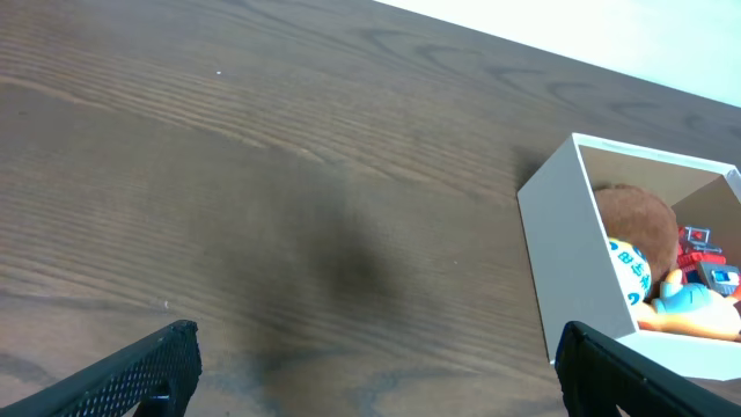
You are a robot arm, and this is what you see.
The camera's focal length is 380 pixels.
After going 7 inches forward, am I still short of the brown plush toy? True or false?

True

Left of the end effector or right of it, where's the brown plush toy?

right

